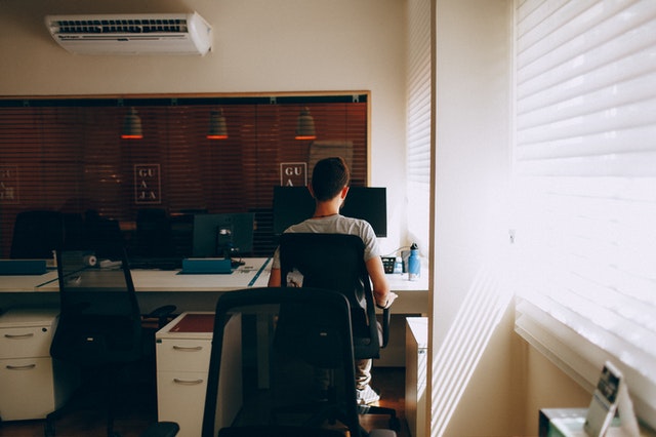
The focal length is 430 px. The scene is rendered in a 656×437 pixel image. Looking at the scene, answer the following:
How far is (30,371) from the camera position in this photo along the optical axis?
111 inches

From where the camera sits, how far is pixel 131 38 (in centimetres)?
364

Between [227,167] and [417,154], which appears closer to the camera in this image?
[417,154]

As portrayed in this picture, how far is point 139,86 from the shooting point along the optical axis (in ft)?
13.1

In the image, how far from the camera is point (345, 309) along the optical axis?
106 cm

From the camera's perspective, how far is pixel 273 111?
402 centimetres

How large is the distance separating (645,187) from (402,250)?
8.46 ft

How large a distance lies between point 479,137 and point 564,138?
0.43m

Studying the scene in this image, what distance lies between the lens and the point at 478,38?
5.97 feet

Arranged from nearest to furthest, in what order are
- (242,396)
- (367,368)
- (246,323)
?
(367,368) < (242,396) < (246,323)

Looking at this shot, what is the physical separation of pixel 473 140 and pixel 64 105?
3.93 m

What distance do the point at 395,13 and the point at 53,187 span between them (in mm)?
3647

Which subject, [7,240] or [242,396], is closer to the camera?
[242,396]

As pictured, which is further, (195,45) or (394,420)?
(195,45)

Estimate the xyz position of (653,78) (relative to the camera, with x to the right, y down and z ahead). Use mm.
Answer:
(787, -338, 1031)

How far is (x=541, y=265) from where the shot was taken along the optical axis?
5.39ft

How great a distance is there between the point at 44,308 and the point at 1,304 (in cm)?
65

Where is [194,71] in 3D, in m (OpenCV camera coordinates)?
(-1.25, -1.37, 3.97)

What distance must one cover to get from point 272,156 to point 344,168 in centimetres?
187

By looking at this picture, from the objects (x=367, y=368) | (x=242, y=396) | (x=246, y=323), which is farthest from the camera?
(x=246, y=323)

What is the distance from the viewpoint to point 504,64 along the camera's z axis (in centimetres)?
183

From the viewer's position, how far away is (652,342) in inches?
41.2

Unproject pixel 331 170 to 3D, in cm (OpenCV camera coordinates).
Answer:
(2, -26, 230)
